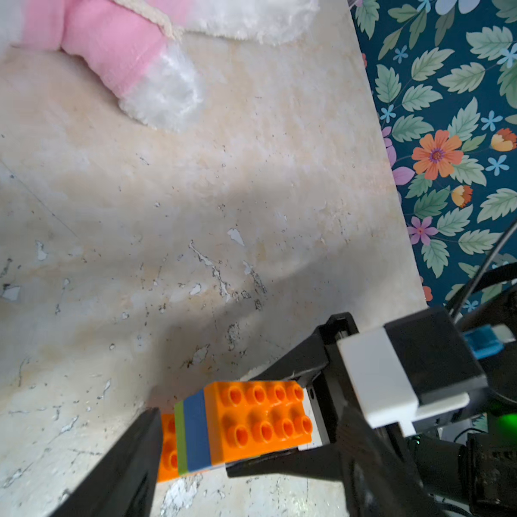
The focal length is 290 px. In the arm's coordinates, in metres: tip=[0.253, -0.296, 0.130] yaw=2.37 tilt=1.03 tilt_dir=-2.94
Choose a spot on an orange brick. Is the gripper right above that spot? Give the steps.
Orange brick: at (258, 421)
Going straight down, the gripper lands at: (123, 395)
Gap right in the picture ~ 0.025 m
Gap up in the picture ~ -0.005 m
Picture right, in the arm's axes = (cos(yaw), sin(yaw)) = (cos(2.37), sin(2.37)) = (-0.717, 0.697)
Picture up, in the arm's axes = (-sin(yaw), cos(yaw)) = (-0.697, -0.717)
Move = gap right * picture right + gap up * picture up = 0.025 * (-0.717, 0.697) + (-0.005) * (-0.697, -0.717) = (-0.014, 0.021) m
Target = tip + move = (0.253, -0.296) + (-0.014, 0.021) = (0.239, -0.275) m
Length of the move = sqrt((-0.014)**2 + 0.021**2) = 0.025 m
Lined up (within 0.02 m)? 0.025 >= 0.02, so no
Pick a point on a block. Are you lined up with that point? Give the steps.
Block: at (192, 428)
Going straight down, the gripper lands at: (123, 395)
Gap right in the picture ~ 0.006 m
Gap up in the picture ~ -0.007 m
Picture right, in the arm's axes = (cos(yaw), sin(yaw)) = (cos(2.37), sin(2.37)) = (-0.717, 0.697)
Picture up, in the arm's axes = (-sin(yaw), cos(yaw)) = (-0.697, -0.717)
Move = gap right * picture right + gap up * picture up = 0.006 * (-0.717, 0.697) + (-0.007) * (-0.697, -0.717) = (0.001, 0.009) m
Target = tip + move = (0.253, -0.296) + (0.001, 0.009) = (0.254, -0.287) m
Length of the move = sqrt(0.001**2 + 0.009**2) = 0.009 m
Lined up (within 0.02 m)? 0.009 < 0.02, so yes
